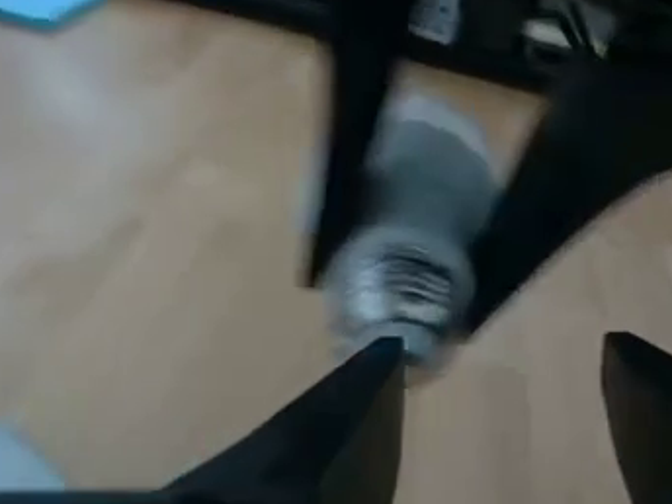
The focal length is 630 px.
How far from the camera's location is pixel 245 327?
0.25 metres

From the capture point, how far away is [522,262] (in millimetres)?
135

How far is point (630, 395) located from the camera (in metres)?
0.09

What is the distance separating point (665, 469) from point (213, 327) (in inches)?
7.54

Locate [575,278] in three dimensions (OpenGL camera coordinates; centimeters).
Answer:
(11.9, -1.3, -30.1)

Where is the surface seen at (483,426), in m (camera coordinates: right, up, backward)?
(0.054, -0.064, -0.225)

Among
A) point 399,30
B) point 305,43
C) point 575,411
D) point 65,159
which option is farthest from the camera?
point 305,43

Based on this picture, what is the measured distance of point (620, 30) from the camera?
4.58 inches

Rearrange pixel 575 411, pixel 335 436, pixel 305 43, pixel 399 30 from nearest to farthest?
pixel 335 436 < pixel 399 30 < pixel 575 411 < pixel 305 43

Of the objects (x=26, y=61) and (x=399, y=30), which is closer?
(x=399, y=30)

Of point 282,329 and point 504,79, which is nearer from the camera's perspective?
point 282,329

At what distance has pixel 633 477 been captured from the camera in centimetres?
8.5

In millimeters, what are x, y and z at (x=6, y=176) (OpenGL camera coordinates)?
(-139, 32, -298)

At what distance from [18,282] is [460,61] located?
0.33 meters

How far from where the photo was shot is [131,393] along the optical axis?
0.720 feet

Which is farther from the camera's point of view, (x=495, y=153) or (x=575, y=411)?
(x=495, y=153)

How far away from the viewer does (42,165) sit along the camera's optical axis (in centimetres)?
30.8

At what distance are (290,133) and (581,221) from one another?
25.5 centimetres

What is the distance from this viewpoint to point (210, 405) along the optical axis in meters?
0.22

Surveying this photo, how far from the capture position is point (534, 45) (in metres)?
0.47

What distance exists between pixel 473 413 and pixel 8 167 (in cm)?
22.8

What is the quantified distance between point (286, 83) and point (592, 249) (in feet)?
0.71

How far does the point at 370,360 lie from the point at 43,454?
14.5cm
